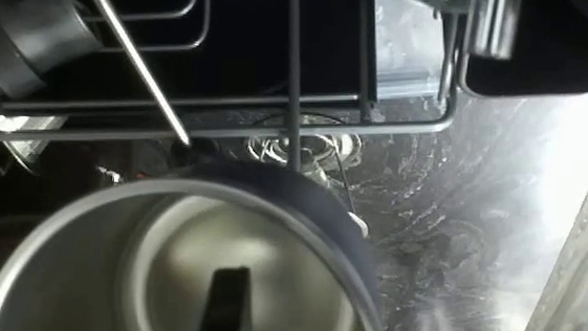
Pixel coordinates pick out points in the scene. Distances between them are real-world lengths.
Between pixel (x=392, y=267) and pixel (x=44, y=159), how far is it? 0.512 meters
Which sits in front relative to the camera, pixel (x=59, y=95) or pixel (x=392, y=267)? Pixel (x=59, y=95)
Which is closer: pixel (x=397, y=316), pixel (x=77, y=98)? Pixel (x=77, y=98)
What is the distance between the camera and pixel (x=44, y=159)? 0.573 meters
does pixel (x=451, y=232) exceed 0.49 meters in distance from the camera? Yes
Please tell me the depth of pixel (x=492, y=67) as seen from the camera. 0.293 meters
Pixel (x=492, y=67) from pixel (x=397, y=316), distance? 0.906 meters
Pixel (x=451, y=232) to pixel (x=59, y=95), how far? 0.588 meters
